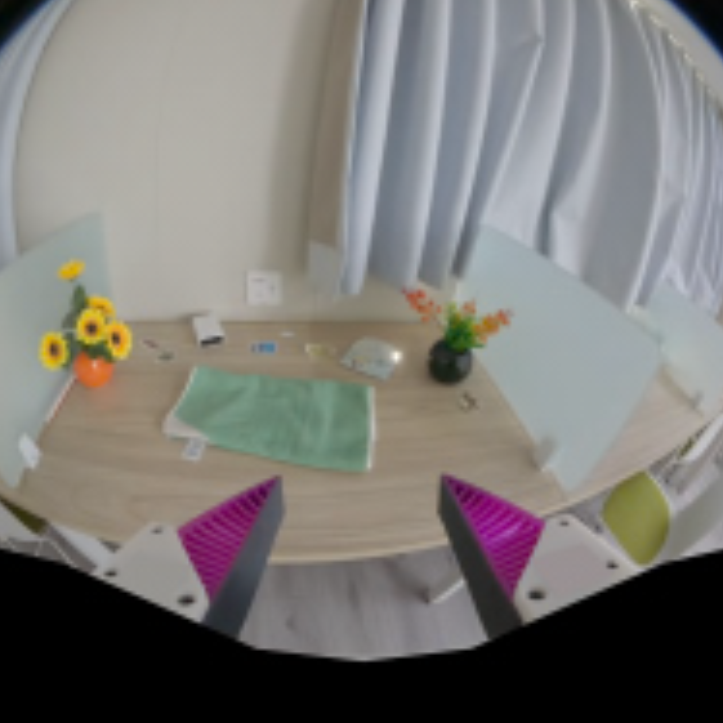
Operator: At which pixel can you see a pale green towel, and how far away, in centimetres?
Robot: (288, 411), 58.2 centimeters
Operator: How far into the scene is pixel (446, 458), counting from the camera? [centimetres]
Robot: 57.3 centimeters.
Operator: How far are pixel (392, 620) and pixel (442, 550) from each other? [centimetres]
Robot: 38.0 centimeters.
